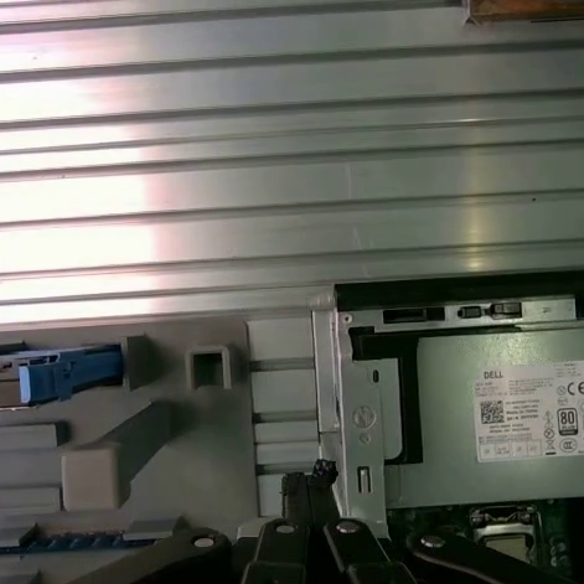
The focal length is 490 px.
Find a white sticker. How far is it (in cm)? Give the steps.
Position in the image: (568, 408)
Edge pixels: (556, 363), (562, 455)
Span in pixels = √((562 − 556)² + (455 − 363)²) = 92 px
Actual span ≈ 4.1 cm
Depth = focal length × actual span / span in pixels = 490 × 4.1 / 92 = 21.8 cm
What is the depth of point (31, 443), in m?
0.362
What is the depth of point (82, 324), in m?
0.380
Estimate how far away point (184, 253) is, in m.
0.380
